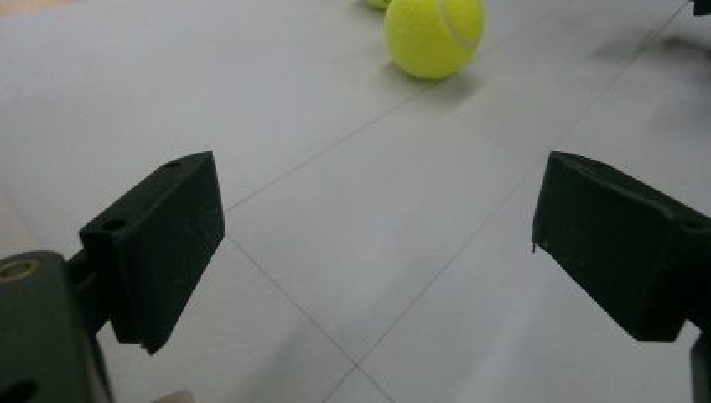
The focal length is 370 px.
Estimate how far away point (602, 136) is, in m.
0.23
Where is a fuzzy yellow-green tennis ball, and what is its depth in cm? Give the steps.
Pixel: (433, 27)
Edge pixels: (386, 39), (478, 39)
Size in the image = 478 - 386 = 92 px
Actual size ≈ 6.0 cm
Distance from the camera = focal length × actual size / size in the image = 370 × 6.0 / 92 = 24.1 cm
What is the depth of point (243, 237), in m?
0.16
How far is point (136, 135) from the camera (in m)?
0.20
